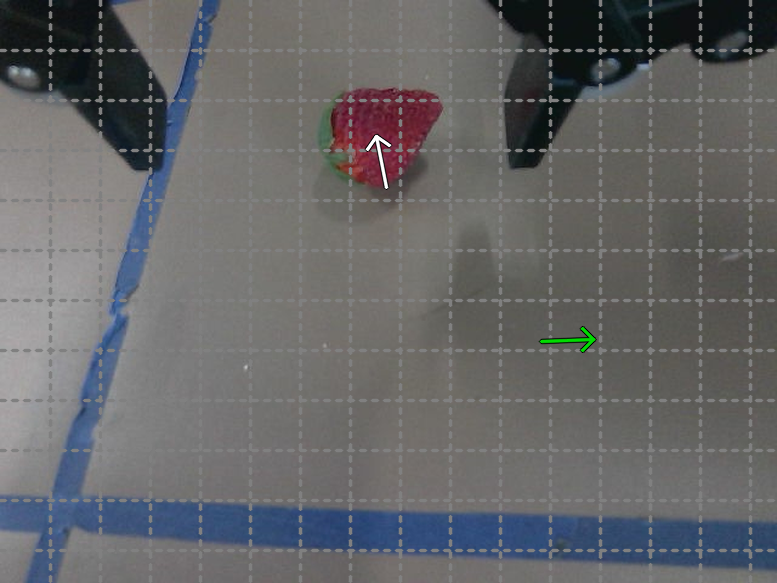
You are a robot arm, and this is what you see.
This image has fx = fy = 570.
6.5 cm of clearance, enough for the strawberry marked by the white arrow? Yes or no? yes
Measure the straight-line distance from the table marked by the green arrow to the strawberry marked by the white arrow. Roughly 8.4 cm in a straight line.
